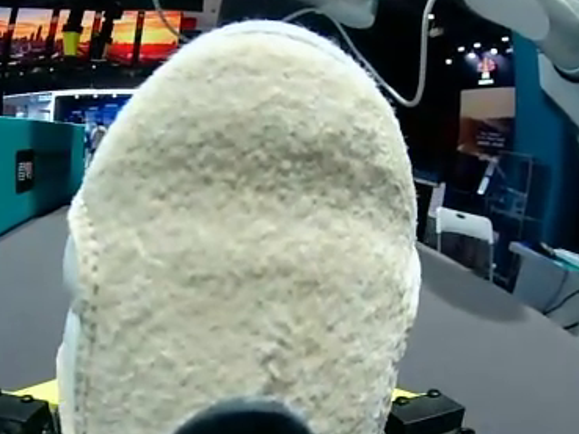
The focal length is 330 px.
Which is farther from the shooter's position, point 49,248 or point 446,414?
point 49,248

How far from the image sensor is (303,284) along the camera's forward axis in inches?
1.97

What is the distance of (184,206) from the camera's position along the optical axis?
0.160 feet

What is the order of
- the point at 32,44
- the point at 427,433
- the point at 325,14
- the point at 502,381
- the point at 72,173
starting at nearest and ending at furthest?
the point at 427,433
the point at 502,381
the point at 72,173
the point at 325,14
the point at 32,44

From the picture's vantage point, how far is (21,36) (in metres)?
3.523

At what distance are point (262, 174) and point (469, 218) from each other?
205.7cm

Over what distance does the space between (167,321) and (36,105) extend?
19.870 ft

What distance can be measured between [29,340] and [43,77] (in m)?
5.906

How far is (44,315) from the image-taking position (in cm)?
15.7

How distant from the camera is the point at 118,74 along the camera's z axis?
4.487m

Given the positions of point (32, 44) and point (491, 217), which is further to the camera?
point (32, 44)

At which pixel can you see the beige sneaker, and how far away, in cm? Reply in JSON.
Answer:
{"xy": [240, 231], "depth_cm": 4.9}

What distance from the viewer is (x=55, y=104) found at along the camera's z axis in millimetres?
4229

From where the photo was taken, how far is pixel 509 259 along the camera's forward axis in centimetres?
180.7

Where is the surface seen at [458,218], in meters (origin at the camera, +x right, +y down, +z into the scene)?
(0.995, -0.020, 1.764)

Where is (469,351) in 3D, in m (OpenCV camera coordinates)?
(0.135, 0.089, 0.200)

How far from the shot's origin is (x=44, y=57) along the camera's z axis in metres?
3.873

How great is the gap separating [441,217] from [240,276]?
1.886 m
